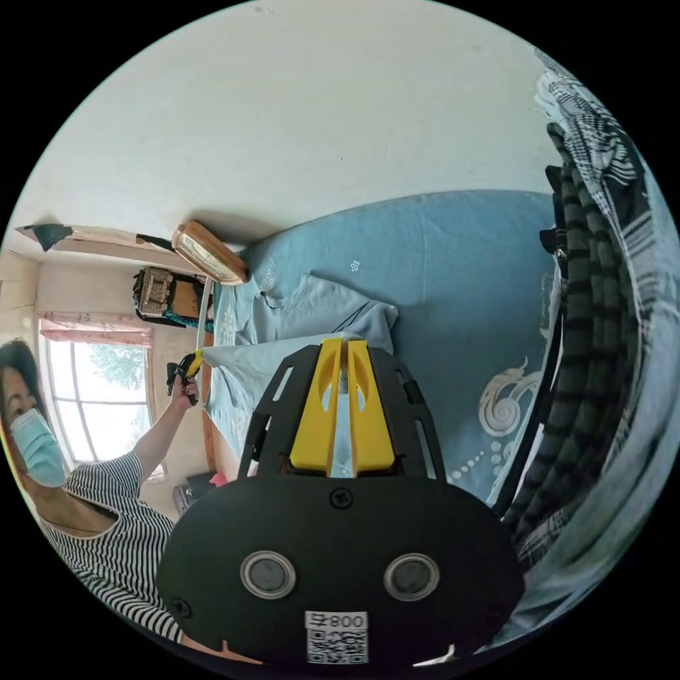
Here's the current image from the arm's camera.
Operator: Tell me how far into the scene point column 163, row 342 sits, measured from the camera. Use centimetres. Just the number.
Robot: 328.5
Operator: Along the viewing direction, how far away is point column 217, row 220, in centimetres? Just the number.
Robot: 81.4
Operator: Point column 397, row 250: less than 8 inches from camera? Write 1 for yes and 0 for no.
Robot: 0
